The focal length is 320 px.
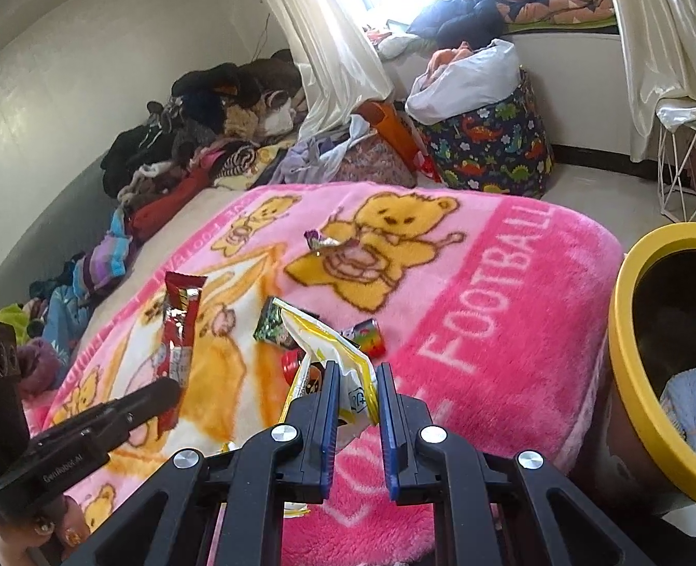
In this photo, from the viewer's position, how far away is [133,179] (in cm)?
133.8

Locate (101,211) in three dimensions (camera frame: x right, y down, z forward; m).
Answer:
(-1.477, -0.438, 1.450)

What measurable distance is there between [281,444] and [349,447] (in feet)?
0.54

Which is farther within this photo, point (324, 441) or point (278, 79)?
point (278, 79)

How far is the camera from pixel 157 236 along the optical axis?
49.15 inches

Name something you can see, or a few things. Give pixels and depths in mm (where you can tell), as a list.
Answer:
- yellow-rimmed bin (635,400)
- dinosaur-print basket (490,135): 950 mm

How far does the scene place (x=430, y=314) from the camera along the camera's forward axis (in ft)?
0.92

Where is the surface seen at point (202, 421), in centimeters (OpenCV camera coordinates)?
(-15.3, 14.2, 28.3)

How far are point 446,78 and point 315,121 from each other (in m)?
0.87

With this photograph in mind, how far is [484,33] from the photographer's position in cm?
92.3

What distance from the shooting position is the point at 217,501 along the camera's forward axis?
62mm

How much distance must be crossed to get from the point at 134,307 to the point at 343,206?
1.850 ft

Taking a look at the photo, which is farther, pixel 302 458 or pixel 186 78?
pixel 186 78

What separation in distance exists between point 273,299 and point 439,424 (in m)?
0.22

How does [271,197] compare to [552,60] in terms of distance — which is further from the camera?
[552,60]

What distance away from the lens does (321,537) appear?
164 mm

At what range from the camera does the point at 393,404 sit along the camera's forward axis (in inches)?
3.48

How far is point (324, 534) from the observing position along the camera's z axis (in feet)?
0.54
